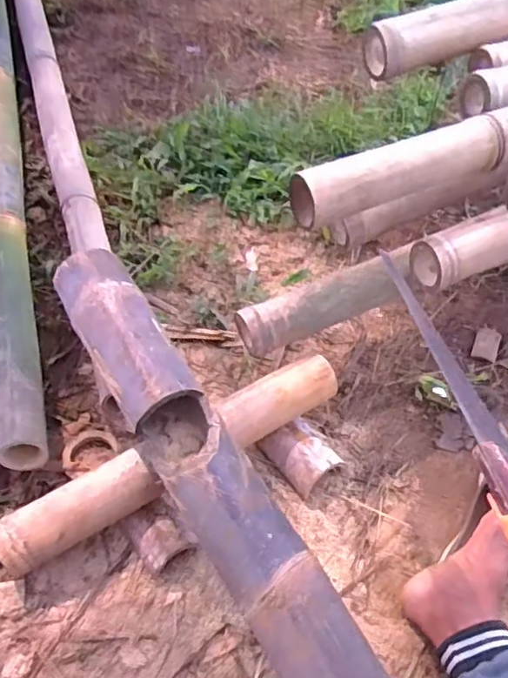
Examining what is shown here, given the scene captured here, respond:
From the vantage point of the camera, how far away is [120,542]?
0.758 meters

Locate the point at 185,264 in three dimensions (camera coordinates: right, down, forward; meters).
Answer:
(-0.127, -0.133, 1.175)

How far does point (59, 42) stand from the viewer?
1.749 m

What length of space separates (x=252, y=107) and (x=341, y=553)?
1.107m

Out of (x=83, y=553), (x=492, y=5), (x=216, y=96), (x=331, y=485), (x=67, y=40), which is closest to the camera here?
(x=83, y=553)

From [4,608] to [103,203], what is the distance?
0.794 m

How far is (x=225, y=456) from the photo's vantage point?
65.3 centimetres

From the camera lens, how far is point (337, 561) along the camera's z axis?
740 millimetres

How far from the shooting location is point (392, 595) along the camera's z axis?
71.9 cm

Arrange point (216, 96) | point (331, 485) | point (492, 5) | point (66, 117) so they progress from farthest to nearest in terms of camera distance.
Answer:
point (216, 96), point (66, 117), point (492, 5), point (331, 485)

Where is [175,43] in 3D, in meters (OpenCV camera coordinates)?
(-0.211, -0.799, 1.821)

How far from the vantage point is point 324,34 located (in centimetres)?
190.6

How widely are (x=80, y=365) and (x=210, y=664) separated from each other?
0.535 metres

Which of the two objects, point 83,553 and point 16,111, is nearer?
point 83,553

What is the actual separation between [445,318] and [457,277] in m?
0.303

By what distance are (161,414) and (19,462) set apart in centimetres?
20.0

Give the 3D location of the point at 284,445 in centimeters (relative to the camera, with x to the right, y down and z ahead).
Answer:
(4.4, 15.6, 83.1)

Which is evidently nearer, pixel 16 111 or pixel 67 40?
pixel 16 111

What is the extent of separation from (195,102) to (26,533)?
1170 mm

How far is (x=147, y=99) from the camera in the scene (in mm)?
1574

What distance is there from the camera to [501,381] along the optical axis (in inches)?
38.23

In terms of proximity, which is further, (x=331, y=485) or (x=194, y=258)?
(x=194, y=258)

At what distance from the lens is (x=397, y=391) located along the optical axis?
95.5cm
